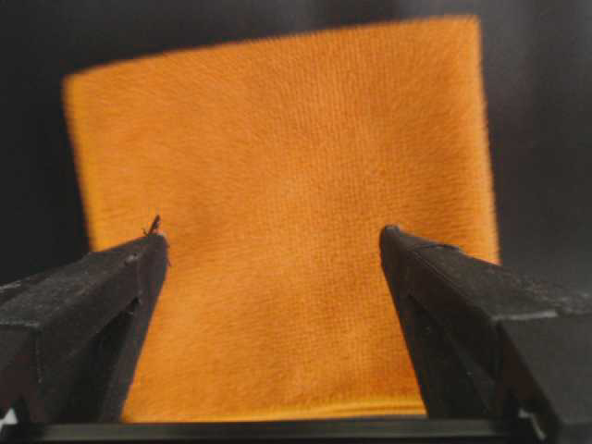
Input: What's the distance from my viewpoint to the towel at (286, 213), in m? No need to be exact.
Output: 0.22 metres
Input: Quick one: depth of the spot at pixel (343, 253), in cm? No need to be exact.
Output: 21 centimetres
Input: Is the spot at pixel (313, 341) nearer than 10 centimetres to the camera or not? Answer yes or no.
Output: No
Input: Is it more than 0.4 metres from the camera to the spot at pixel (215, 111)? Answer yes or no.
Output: No
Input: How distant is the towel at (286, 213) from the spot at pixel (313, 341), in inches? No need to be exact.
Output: 2 inches
